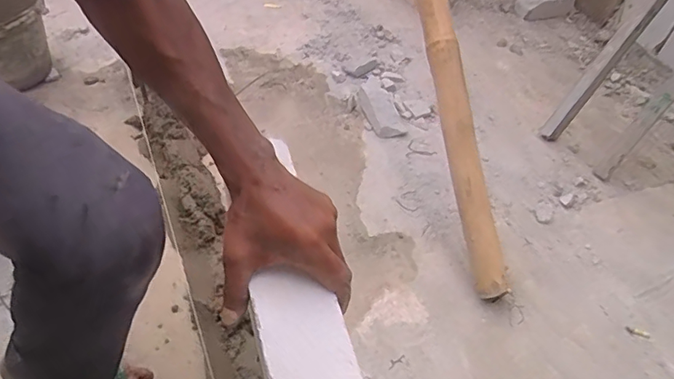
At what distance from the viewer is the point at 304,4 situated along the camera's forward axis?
1635 mm

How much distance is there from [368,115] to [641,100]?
2.744ft

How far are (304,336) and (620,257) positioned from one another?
871 mm

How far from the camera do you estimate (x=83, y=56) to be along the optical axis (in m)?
1.326

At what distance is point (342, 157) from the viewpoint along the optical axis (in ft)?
3.847

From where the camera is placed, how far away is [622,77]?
148.5 cm

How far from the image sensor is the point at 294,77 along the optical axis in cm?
135.8

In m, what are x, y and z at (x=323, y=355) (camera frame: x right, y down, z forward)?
(-0.012, 0.139, 0.408)

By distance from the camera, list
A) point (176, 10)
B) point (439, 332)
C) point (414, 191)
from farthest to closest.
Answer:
point (414, 191), point (439, 332), point (176, 10)

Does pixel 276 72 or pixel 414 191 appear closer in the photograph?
pixel 414 191

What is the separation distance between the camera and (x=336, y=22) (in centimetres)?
156.5

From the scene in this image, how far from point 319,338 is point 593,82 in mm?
1036

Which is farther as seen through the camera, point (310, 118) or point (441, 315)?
point (310, 118)

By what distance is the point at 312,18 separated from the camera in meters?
1.579

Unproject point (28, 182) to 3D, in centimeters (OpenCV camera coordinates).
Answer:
(-23.2, -0.5, 36.7)

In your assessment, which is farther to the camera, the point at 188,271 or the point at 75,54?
the point at 75,54

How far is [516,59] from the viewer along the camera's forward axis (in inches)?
60.72

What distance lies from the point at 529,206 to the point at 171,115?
83.2cm

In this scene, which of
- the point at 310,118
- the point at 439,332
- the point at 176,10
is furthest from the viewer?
the point at 310,118

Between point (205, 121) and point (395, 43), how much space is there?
119.3 cm

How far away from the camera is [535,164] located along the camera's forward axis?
3.981 ft

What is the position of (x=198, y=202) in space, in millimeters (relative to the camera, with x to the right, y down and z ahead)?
(-266, 24, 936)

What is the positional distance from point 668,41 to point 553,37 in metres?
0.338
